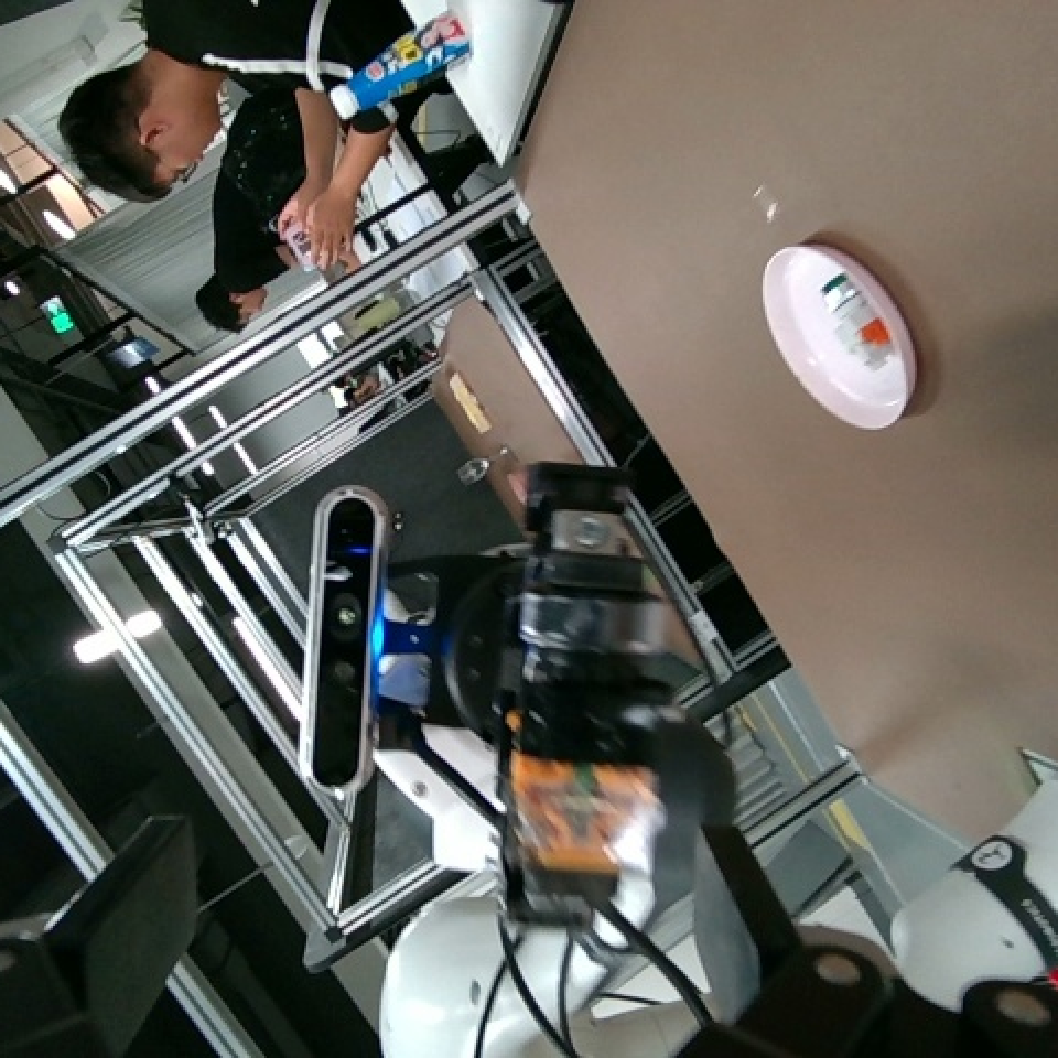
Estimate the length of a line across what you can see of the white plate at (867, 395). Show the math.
True span ≈ 17.4 cm
Opposite edges: (797, 247), (886, 426)
Span in the image = sqrt((886 - 797)^2 + (426 - 247)^2) = 200 px
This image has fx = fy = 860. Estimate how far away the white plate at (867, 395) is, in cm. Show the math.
Distance = focal length * true span / span in the image = 860 * 17.4 / 200 = 74.8 cm
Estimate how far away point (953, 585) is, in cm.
84.8
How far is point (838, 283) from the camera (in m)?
0.69
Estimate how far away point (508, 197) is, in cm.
136.0
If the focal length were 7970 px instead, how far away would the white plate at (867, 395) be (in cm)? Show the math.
Distance = focal length * true span / span in the image = 7970 * 17.4 / 200 = 693.4 cm
